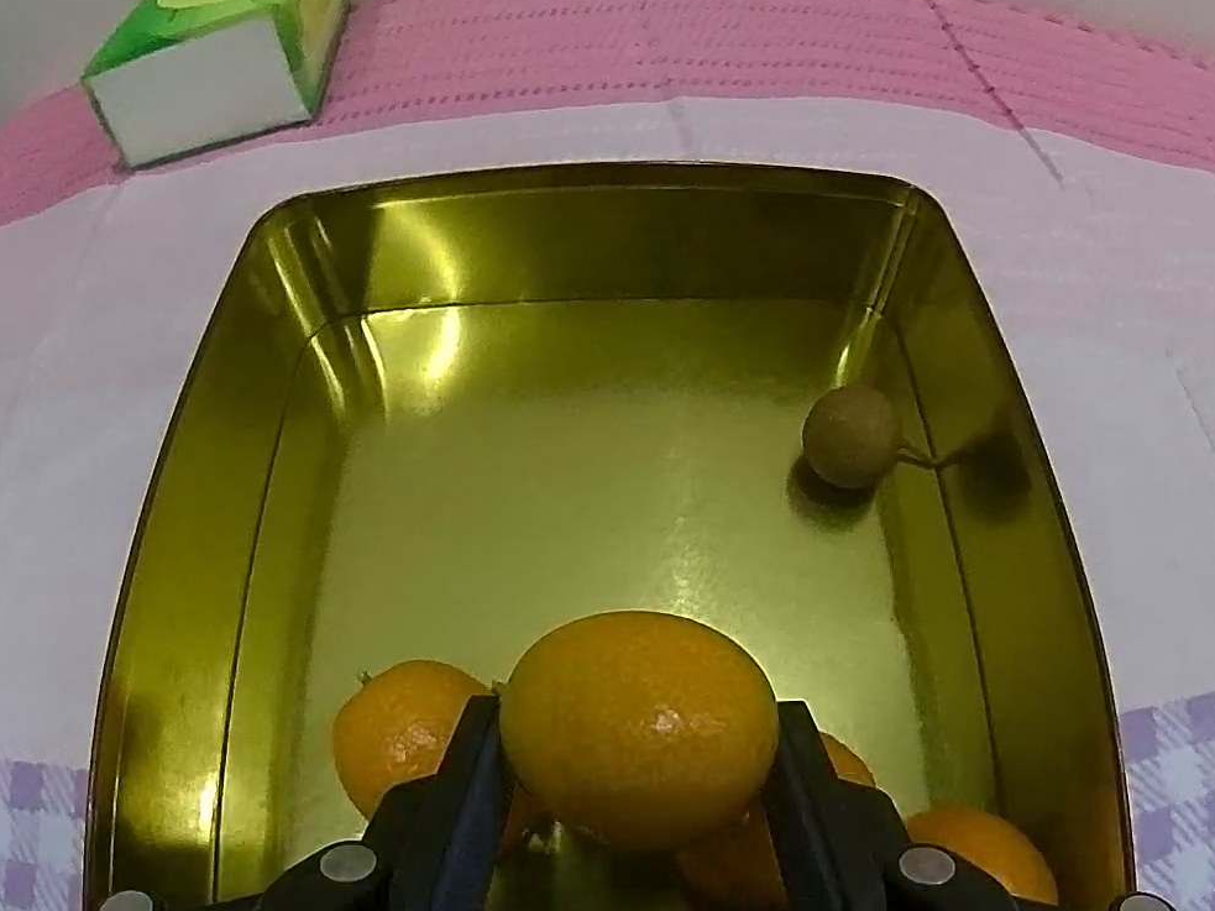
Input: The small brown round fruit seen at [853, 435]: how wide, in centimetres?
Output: 2.5cm
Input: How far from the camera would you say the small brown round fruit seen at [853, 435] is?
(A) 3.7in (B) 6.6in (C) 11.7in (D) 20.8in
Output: (B)
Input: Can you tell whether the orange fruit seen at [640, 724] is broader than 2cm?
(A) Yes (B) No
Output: (A)
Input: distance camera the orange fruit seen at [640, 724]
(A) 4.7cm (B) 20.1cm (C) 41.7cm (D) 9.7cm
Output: (D)
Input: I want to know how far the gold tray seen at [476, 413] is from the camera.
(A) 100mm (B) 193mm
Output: (B)
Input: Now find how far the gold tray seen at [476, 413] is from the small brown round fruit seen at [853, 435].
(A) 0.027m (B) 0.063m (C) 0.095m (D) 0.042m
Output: (C)
